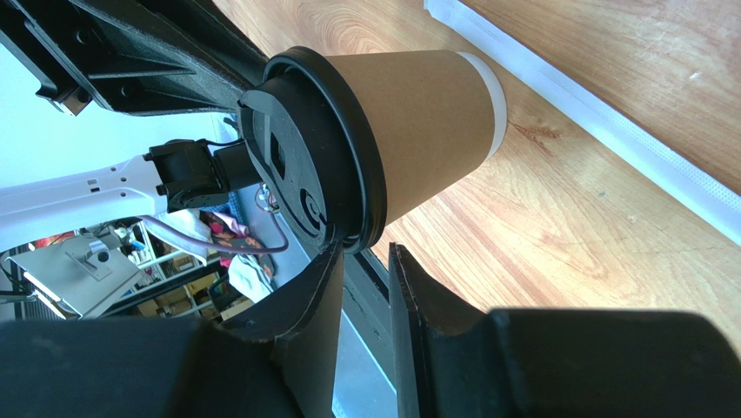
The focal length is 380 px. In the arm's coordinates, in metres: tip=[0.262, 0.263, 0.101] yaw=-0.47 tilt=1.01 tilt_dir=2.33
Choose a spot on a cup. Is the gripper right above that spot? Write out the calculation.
Cup: at (425, 122)
Spot straight below the gripper: (514, 184)
Gap right in the picture ≈ -0.007 m
Gap up in the picture ≈ 0.043 m
Picture right, in the arm's axes = (cos(yaw), sin(yaw)) = (cos(-0.47), sin(-0.47)) = (0.892, -0.453)
Picture up, in the arm's axes = (-sin(yaw), cos(yaw)) = (0.453, 0.892)
Move = gap right × picture right + gap up × picture up = -0.007 × (0.892, -0.453) + 0.043 × (0.453, 0.892) = (0.013, 0.042) m
Goal = tip + move = (0.262, 0.263) + (0.013, 0.042) = (0.275, 0.305) m
Length of the move = √(0.013² + 0.042²) = 0.044 m
Lined up (within 0.02 m)? 0.044 ≥ 0.02, so no
